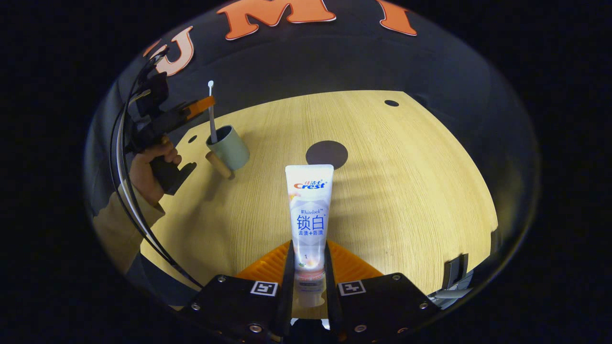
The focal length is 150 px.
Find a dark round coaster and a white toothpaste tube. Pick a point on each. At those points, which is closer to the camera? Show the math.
Dark round coaster: pixel (326, 152), depth ≈ 33.1 cm
White toothpaste tube: pixel (309, 177), depth ≈ 11.0 cm
Comparison: 11.0 < 33.1
Answer: white toothpaste tube
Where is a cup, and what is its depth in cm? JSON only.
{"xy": [230, 149], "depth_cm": 30.6}
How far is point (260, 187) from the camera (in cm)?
30.9
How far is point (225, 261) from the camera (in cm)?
22.1
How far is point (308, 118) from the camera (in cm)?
42.4
